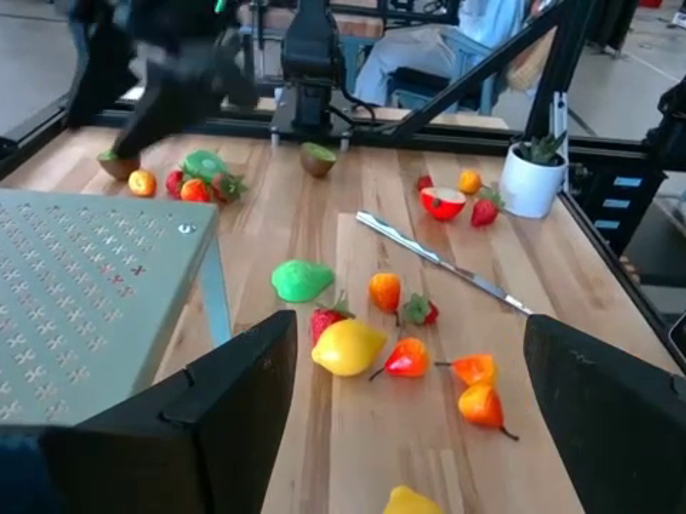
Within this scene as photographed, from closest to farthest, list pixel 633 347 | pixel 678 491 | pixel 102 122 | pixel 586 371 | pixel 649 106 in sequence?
pixel 678 491, pixel 586 371, pixel 633 347, pixel 102 122, pixel 649 106

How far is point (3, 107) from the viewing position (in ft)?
9.62

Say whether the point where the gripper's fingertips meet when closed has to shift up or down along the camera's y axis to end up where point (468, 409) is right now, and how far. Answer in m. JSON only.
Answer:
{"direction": "down", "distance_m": 0.093}

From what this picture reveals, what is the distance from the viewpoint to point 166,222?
0.27 m

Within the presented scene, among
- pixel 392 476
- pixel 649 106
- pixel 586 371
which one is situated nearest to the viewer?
pixel 586 371

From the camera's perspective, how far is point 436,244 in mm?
533

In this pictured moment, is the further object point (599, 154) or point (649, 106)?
point (649, 106)

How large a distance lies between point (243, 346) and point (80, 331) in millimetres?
146

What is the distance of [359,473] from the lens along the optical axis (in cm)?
31.1

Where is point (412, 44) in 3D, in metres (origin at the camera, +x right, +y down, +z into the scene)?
(0.291, -0.881, 1.907)

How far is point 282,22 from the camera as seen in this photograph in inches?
61.85

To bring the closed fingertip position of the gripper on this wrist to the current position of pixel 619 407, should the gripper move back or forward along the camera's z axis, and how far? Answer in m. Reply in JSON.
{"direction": "back", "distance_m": 0.039}

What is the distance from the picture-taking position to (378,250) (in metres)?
0.52

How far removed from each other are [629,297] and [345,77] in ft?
1.62

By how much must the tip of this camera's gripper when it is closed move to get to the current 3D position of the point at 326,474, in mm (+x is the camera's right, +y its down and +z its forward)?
(-27, 126, 200)

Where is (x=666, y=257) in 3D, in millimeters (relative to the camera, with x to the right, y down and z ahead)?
(1509, 4, 2054)

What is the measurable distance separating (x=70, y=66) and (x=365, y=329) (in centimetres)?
414.6

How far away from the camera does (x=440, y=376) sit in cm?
38.0

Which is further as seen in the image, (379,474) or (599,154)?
(599,154)

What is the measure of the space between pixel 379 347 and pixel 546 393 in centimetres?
28.3

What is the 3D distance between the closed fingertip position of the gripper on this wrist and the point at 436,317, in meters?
0.33

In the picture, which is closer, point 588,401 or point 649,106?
point 588,401

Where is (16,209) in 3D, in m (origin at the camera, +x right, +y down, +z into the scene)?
(-0.183, -0.027, 0.269)

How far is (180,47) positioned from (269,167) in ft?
1.10

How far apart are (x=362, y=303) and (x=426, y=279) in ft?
0.26

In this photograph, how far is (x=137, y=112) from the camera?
327 millimetres

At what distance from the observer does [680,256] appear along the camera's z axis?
6.792 ft
